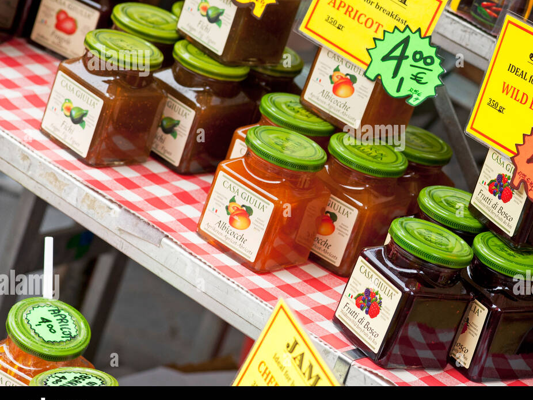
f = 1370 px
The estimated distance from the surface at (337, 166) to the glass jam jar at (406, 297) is 0.172 m.
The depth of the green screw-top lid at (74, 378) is 0.938 m.
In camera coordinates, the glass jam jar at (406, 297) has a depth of 0.968 m.
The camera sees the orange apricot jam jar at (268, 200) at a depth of 1.046 m.
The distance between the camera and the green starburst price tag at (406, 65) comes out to 1.083 m.
